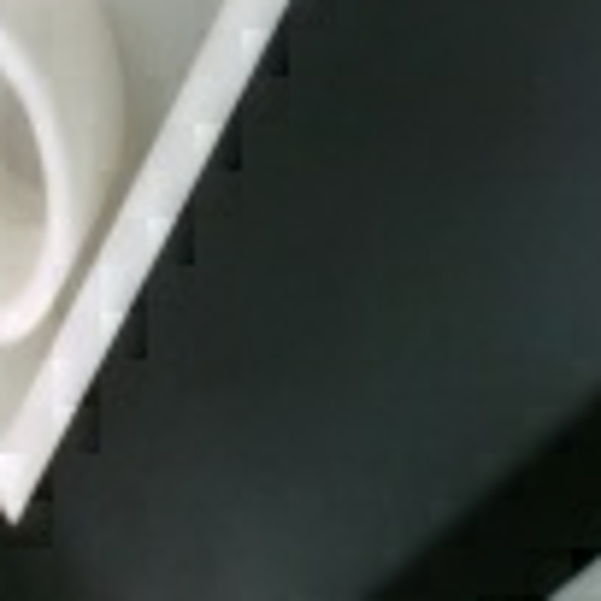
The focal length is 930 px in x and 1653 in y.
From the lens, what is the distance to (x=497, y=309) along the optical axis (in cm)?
17.0

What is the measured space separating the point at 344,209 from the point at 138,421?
50 mm

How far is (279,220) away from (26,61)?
47 millimetres

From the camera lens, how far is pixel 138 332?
184mm

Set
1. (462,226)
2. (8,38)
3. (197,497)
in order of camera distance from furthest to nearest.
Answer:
(197,497), (462,226), (8,38)

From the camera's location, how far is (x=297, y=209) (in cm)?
17.2

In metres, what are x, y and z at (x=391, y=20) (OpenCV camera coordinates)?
(0.016, -0.027, 0.161)

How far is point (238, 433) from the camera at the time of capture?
7.32 inches

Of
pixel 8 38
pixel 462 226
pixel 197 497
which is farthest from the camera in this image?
pixel 197 497

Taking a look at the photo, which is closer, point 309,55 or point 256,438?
point 309,55

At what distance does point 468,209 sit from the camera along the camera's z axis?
166 millimetres

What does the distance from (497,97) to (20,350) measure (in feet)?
0.28

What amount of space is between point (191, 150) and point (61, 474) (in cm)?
7.2

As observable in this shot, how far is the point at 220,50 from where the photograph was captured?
137mm

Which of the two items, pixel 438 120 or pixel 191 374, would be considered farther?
pixel 191 374

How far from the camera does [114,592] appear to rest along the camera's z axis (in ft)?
0.66

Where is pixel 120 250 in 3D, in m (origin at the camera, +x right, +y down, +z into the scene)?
(-0.028, -0.004, 0.148)

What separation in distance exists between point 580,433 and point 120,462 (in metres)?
0.09

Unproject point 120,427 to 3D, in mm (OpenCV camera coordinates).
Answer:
(-36, 14, 190)

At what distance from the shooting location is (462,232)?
0.550 ft

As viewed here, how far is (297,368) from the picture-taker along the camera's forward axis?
18.0cm

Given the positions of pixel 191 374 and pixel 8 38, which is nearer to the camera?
pixel 8 38
